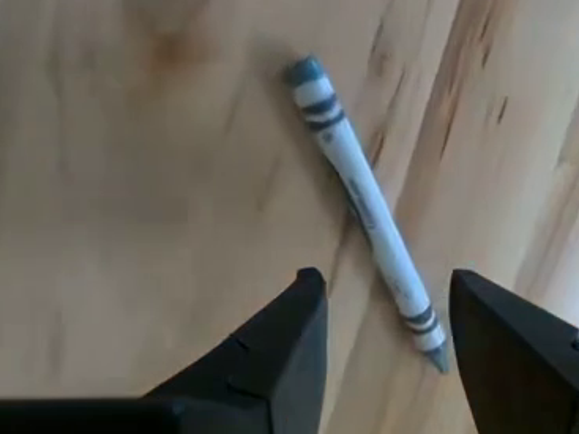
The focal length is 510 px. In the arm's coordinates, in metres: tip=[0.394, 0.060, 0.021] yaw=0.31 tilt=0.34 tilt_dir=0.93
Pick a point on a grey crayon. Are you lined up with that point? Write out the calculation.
Grey crayon: pixel (369, 218)
Going straight down, the gripper lands at: (361, 259)
Error right in the picture ≈ 0.001 m
Error up in the picture ≈ 0.011 m
Picture right, in the arm's axes = (cos(yaw), sin(yaw)) = (cos(0.31), sin(0.31)) = (0.952, 0.305)
Picture up, in the arm's axes = (-sin(yaw), cos(yaw)) = (-0.305, 0.952)
Move = error right * picture right + error up * picture up = 0.001 * (0.952, 0.305) + 0.011 * (-0.305, 0.952) = (-0.002, 0.011) m
New position = tip + move = (0.394, 0.060) + (-0.002, 0.011) = (0.392, 0.071) m
Length of the move = sqrt((-0.002)^2 + 0.011^2) = 0.011 m
Lined up (within 0.02 m)? 0.011 < 0.02, so yes
